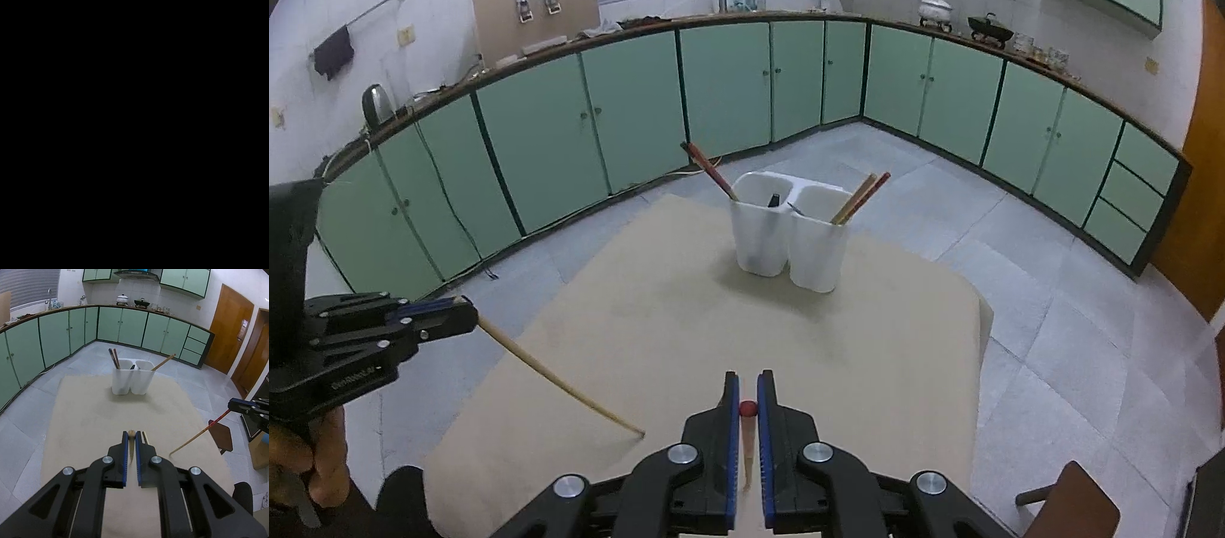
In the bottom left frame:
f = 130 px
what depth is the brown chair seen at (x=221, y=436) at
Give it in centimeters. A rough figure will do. 78 cm
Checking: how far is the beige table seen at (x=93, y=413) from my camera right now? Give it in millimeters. 406 mm
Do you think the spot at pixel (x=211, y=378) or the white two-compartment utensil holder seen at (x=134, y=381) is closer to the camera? The white two-compartment utensil holder seen at (x=134, y=381)
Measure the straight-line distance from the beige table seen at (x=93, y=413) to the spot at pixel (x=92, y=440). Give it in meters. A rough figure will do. 0.10 m
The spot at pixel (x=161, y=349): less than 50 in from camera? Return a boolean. False
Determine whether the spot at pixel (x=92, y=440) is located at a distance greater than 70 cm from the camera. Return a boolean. False
